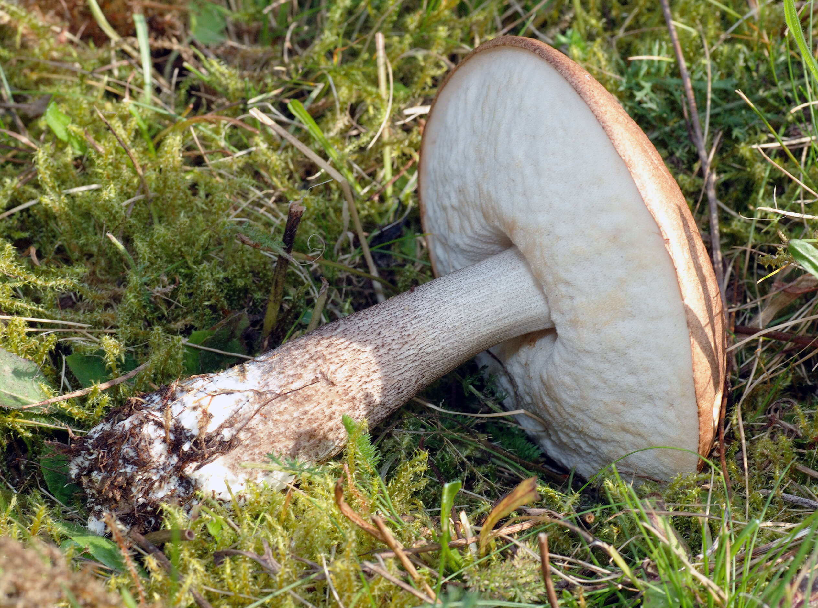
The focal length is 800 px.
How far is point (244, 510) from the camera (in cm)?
17.0
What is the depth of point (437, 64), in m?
0.269
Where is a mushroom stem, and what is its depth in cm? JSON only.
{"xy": [303, 388], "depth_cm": 17.9}
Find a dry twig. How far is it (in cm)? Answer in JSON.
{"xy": [344, 188], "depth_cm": 22.2}
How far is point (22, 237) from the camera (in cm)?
22.4
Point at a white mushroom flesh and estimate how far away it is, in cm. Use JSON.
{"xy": [574, 256], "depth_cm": 16.4}
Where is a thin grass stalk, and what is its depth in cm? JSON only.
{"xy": [384, 97], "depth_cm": 25.6}
